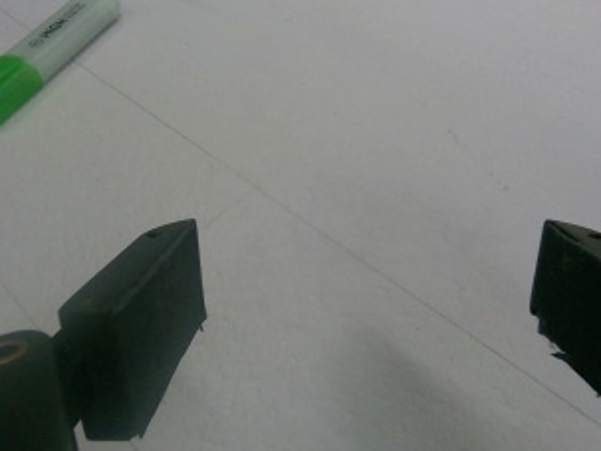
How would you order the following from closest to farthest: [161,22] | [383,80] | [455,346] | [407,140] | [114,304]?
[114,304]
[455,346]
[407,140]
[383,80]
[161,22]

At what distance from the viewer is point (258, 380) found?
13.9cm

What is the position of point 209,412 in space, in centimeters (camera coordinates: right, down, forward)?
(-2.7, 5.7, 13.3)

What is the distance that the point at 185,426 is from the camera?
5.16 inches

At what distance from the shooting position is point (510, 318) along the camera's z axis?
148 mm

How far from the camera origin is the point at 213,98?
0.226 meters

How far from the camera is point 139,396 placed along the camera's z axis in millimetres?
73

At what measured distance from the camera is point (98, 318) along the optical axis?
0.065m

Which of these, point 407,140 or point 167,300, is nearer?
point 167,300

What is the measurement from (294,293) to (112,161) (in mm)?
107

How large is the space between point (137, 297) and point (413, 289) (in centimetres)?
11.0

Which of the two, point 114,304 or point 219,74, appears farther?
point 219,74

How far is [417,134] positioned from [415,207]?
0.153ft

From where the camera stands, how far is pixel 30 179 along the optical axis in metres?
0.194

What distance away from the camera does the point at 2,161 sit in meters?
0.202

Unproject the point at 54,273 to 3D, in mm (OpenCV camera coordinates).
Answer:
(-90, 18, 165)

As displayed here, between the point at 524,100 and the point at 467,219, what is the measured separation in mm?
95

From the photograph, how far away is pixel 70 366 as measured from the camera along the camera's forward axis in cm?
6.7

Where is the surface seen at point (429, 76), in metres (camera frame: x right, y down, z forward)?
(0.073, -0.084, 0.236)

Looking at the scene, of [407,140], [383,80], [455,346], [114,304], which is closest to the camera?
[114,304]

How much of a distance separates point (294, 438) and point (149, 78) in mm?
198

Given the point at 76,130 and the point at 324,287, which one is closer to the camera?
the point at 324,287

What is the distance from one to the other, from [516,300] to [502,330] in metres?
0.014
